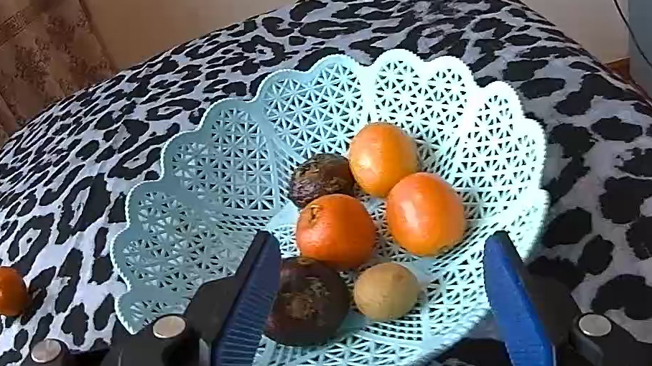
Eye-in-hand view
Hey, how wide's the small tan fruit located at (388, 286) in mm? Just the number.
28
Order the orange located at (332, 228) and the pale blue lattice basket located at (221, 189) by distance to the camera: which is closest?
orange
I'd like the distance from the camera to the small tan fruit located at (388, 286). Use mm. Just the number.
179
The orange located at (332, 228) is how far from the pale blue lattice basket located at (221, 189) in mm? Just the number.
99
